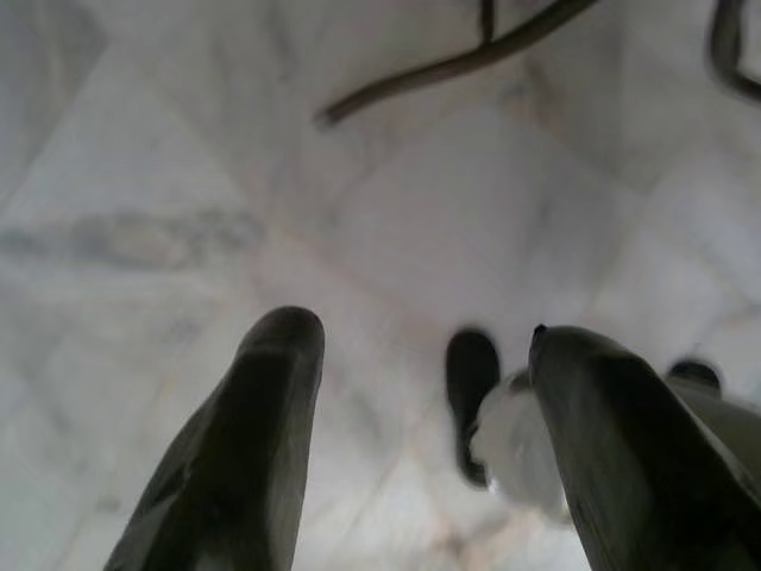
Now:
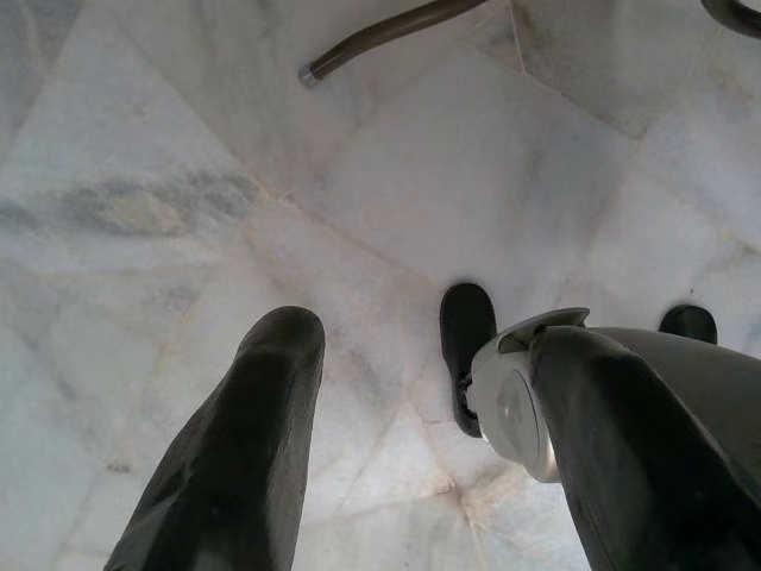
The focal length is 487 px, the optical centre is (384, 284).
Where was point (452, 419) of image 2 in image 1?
[454, 469]
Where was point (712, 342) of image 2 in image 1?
[717, 393]
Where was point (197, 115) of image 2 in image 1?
[212, 153]
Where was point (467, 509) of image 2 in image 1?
[467, 563]
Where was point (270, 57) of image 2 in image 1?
[287, 100]
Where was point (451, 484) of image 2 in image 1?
[451, 537]
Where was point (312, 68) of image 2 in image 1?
[328, 113]
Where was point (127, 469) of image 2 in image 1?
[117, 506]
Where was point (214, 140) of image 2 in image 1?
[227, 178]
